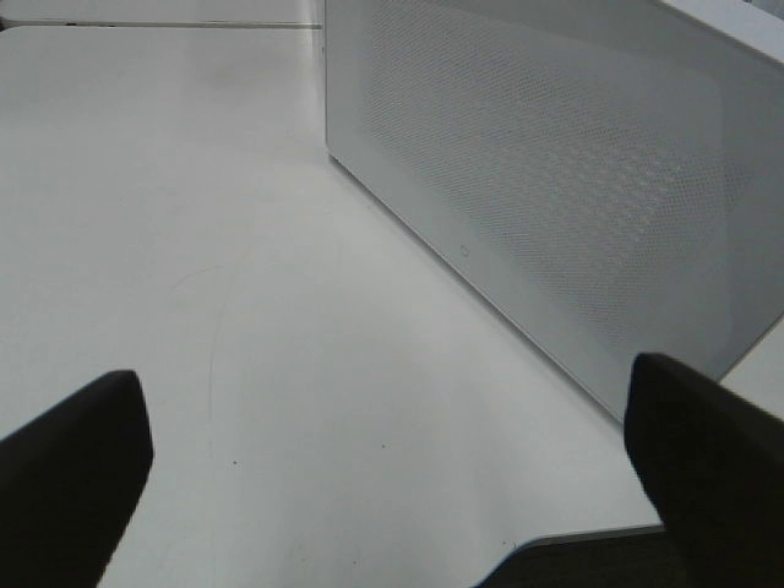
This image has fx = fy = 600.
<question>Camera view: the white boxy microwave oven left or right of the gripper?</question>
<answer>right</answer>
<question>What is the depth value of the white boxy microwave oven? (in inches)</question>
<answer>12 in</answer>
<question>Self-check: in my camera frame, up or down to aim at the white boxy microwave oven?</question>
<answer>up</answer>
